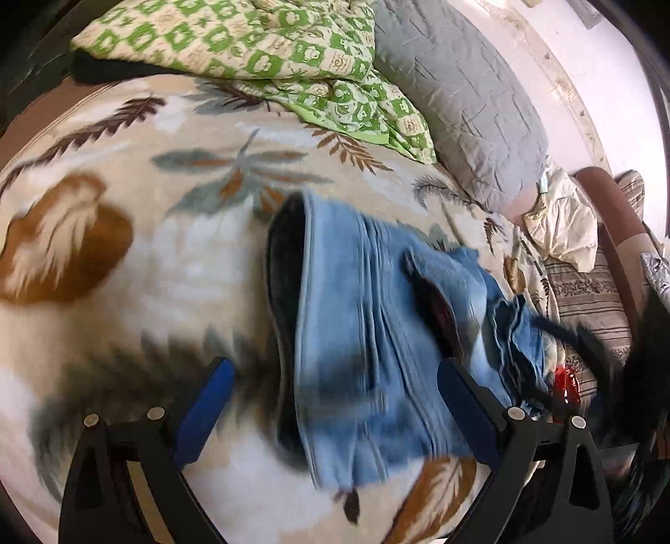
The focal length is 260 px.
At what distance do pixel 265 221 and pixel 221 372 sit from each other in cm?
13.6

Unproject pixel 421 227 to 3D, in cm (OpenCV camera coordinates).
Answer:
(11.9, -8.2, 33.1)

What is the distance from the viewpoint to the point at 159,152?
6.69 inches

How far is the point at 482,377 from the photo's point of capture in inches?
9.29

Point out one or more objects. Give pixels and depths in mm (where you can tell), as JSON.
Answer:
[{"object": "cream cloth", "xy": [561, 218]}, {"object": "leaf-patterned bedspread", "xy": [126, 176], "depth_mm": 142}]

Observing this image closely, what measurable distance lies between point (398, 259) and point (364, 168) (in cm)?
19.7

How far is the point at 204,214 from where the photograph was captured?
17.1 centimetres

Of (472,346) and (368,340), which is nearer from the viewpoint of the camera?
(368,340)

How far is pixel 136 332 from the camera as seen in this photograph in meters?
0.12

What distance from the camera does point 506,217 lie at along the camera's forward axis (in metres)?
0.67

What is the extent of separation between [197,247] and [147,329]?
0.07 metres

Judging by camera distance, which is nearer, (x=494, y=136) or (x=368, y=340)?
(x=368, y=340)

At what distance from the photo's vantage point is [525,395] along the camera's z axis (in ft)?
0.75

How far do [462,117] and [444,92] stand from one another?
6.0cm

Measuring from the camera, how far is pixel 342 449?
0.360ft

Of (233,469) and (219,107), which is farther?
(219,107)

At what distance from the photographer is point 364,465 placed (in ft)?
0.36

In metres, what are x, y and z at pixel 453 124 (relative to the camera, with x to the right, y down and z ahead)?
(0.228, -0.312, 0.382)
